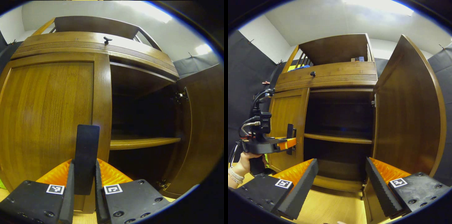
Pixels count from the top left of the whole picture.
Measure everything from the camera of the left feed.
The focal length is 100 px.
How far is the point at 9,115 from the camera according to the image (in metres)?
0.113

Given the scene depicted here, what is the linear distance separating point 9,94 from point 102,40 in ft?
0.966

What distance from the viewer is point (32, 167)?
114mm

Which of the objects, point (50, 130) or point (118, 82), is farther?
point (118, 82)

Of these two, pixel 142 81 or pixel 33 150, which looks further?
pixel 142 81

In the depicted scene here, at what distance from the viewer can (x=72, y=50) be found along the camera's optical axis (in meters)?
0.187

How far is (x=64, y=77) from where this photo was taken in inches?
6.41

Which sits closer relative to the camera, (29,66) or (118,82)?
(29,66)

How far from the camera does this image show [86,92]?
171 millimetres

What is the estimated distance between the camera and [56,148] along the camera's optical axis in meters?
0.139

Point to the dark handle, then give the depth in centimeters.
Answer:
[87,146], 12.8 centimeters

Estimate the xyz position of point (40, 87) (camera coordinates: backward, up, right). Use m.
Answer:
(-0.145, 0.056, -0.131)

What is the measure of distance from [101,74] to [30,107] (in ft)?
0.504

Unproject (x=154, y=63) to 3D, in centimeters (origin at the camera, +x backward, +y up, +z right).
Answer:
(-26.0, 16.5, 14.7)

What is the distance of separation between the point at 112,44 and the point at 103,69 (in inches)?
5.28

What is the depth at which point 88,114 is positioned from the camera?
169 millimetres

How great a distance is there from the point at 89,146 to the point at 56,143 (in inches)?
2.51

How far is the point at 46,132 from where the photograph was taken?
0.138 m
